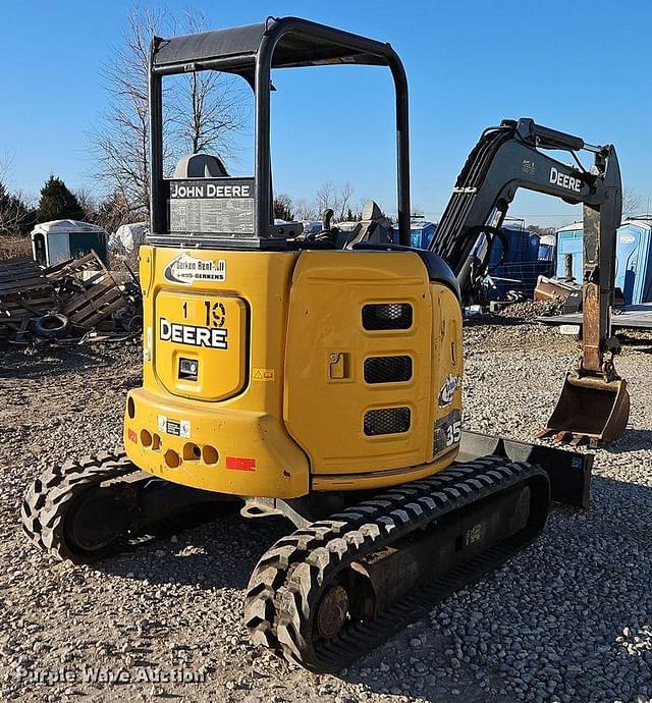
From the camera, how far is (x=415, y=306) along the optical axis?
180 inches

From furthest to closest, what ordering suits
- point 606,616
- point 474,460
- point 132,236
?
point 132,236
point 474,460
point 606,616

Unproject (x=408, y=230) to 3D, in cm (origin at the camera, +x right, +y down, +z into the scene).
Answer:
(54, -80, 522)

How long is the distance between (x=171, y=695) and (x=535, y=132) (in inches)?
227

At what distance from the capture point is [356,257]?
14.3 ft

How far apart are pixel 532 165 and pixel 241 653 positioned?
5.07 metres

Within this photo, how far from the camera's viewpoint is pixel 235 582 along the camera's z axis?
5.13 metres

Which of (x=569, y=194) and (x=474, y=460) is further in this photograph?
(x=569, y=194)

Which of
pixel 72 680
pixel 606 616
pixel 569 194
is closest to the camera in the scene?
pixel 72 680

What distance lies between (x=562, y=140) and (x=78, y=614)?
6.14m

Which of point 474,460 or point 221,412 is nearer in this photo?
point 221,412

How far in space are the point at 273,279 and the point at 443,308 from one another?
46.5 inches

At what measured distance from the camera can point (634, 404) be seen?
1063 centimetres

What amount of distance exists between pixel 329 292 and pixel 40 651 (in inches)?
99.2

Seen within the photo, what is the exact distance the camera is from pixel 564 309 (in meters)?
19.5

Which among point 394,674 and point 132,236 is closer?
point 394,674

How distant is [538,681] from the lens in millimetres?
4094

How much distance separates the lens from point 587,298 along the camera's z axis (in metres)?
8.60

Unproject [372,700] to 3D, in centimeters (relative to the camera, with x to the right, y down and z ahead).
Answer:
(23, 173, 391)

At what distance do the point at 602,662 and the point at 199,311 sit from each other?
116 inches

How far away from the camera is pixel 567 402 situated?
29.0 feet

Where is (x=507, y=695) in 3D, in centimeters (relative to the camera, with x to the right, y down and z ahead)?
(92, 174, 397)

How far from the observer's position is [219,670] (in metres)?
4.13
